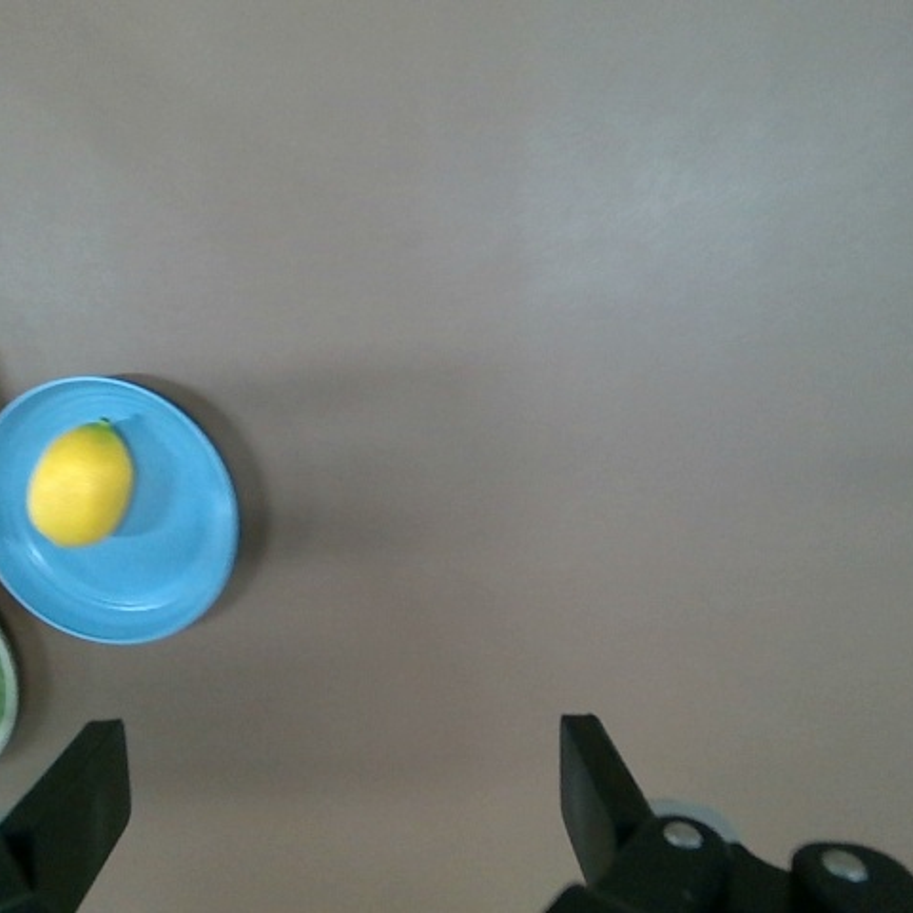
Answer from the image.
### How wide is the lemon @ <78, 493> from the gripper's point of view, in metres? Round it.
Approx. 0.07 metres

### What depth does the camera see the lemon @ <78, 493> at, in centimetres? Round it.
Approx. 48 centimetres

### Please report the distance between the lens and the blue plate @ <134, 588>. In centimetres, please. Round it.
Approx. 55 centimetres

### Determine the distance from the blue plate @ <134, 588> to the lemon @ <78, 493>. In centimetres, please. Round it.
Approx. 10 centimetres

